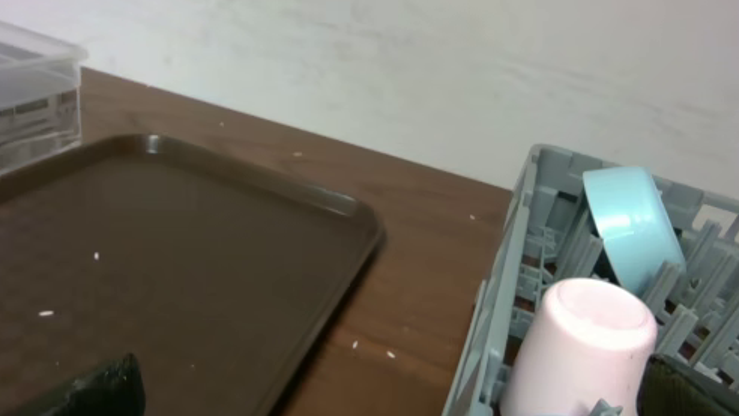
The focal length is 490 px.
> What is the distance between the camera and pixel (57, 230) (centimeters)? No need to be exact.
38 centimeters
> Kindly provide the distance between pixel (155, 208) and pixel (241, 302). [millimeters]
143 millimeters
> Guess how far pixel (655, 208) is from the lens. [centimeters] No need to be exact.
37 centimeters
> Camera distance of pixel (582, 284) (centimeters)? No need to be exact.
26 centimeters
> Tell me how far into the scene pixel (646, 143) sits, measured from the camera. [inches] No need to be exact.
21 inches
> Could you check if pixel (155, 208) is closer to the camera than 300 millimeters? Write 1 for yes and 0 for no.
0
